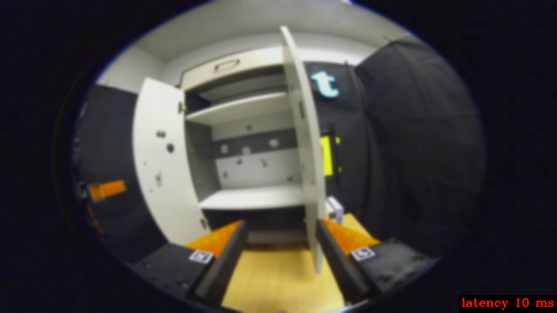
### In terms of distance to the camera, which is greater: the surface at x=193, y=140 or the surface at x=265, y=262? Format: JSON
{"answer": "surface at x=193, y=140"}

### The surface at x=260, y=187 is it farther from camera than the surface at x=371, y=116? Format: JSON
{"answer": false}

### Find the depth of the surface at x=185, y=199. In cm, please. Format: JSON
{"answer_cm": 43.3}

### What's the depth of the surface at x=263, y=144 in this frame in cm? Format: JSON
{"answer_cm": 71.4}

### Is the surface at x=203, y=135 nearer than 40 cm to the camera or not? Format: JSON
{"answer": false}

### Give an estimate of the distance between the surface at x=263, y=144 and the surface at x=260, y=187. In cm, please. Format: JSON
{"answer_cm": 25.5}

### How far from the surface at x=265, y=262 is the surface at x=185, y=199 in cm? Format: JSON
{"answer_cm": 44.6}

